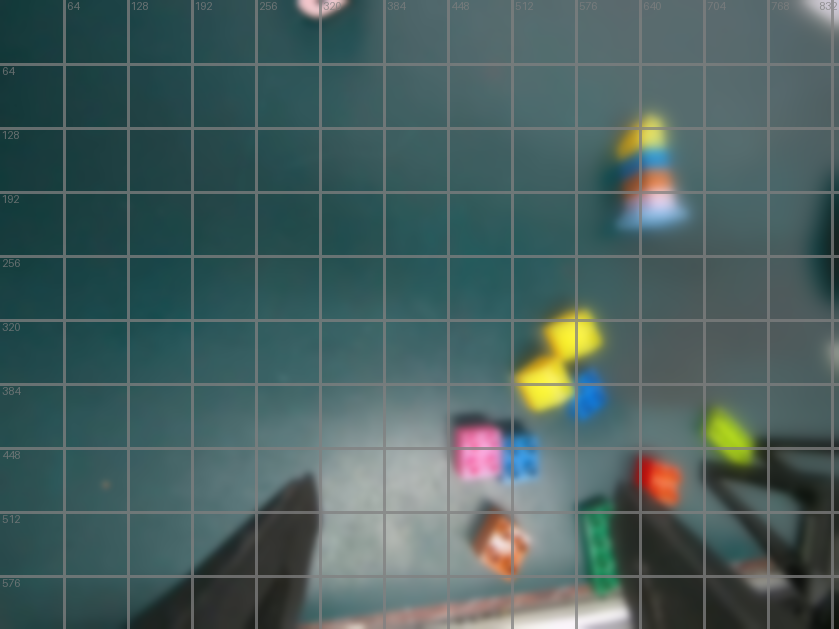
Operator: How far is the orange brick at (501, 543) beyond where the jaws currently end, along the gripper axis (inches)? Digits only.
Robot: 3.9
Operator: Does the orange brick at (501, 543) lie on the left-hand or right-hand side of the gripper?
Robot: right
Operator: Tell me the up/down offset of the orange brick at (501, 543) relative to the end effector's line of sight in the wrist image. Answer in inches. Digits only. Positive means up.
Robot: -7.0
